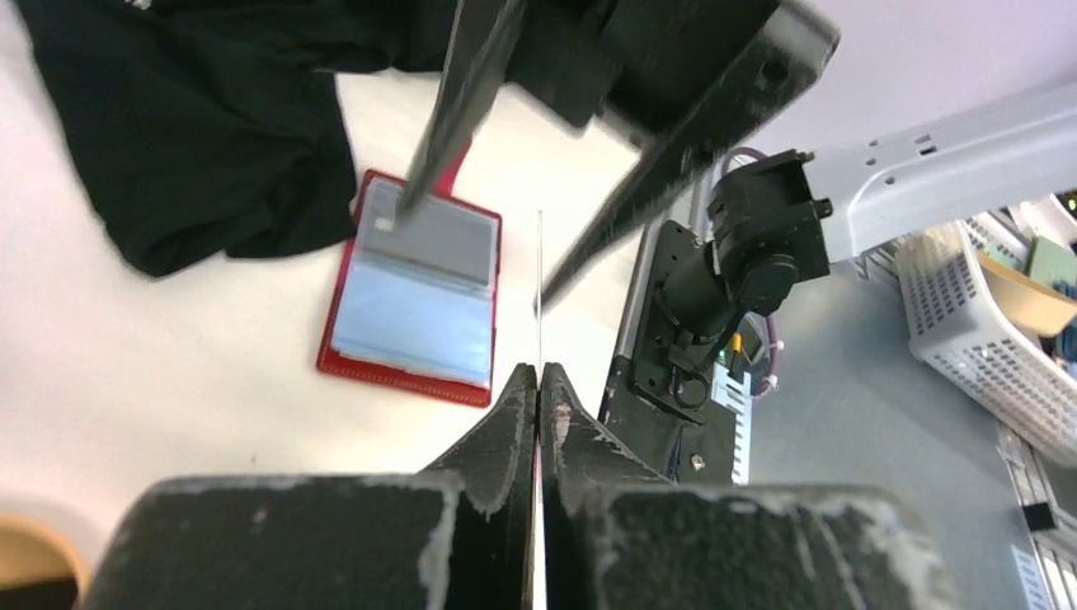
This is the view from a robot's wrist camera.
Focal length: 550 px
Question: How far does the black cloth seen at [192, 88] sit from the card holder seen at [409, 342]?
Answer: It comes to 0.191 metres.

